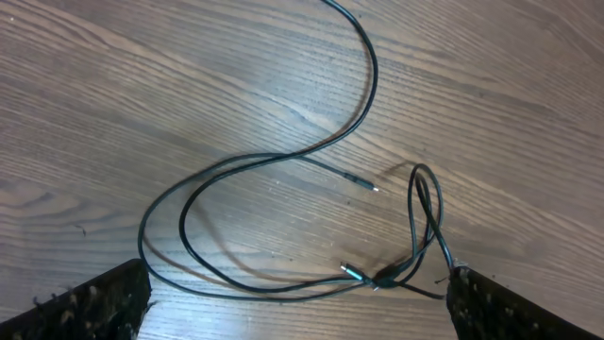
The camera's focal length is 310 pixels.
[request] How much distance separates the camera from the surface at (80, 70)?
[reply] Roughly 27.7 centimetres
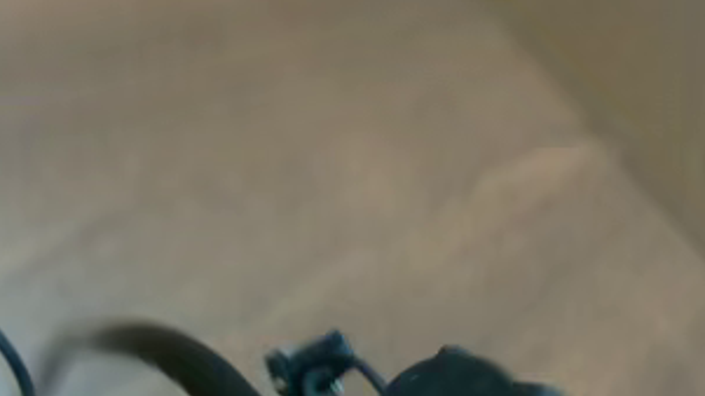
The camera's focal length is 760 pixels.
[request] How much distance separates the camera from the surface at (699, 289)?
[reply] Roughly 85.8 centimetres
